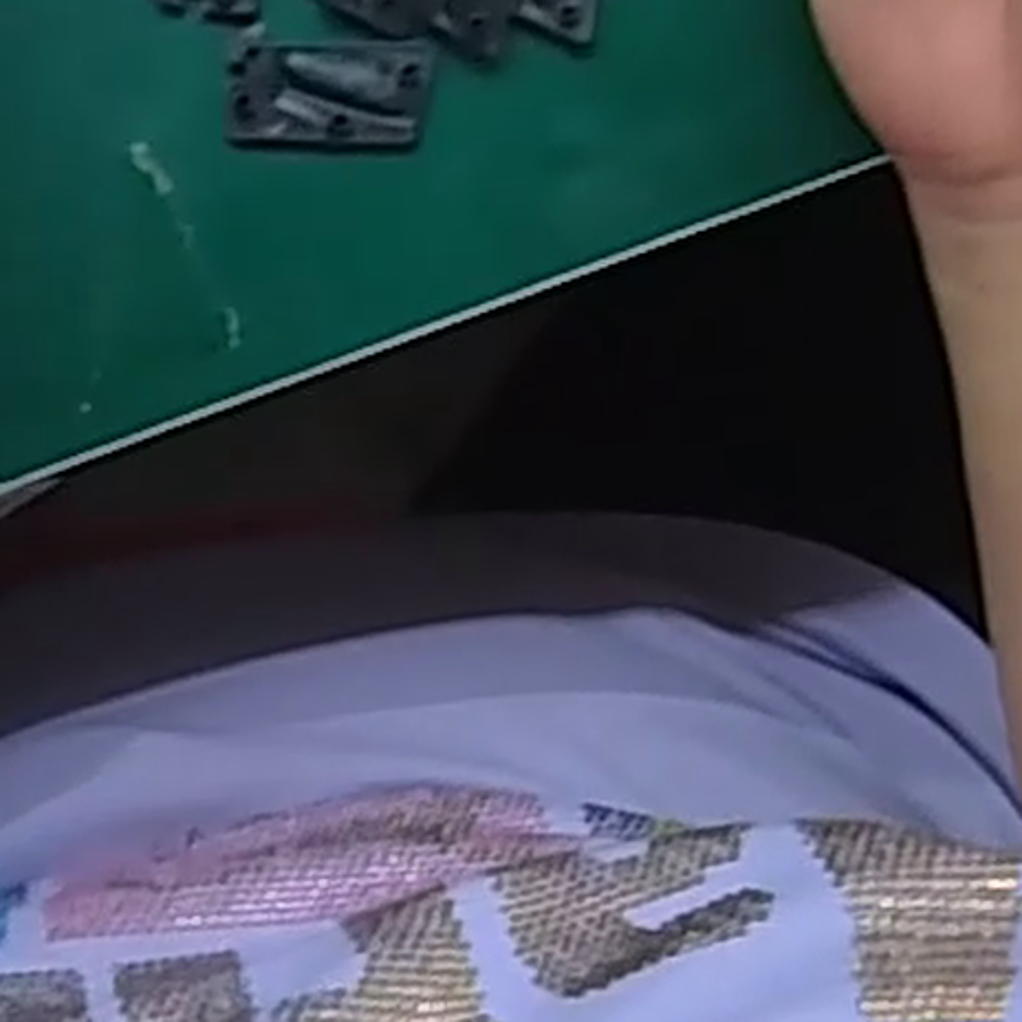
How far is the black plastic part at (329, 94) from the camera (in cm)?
29.5
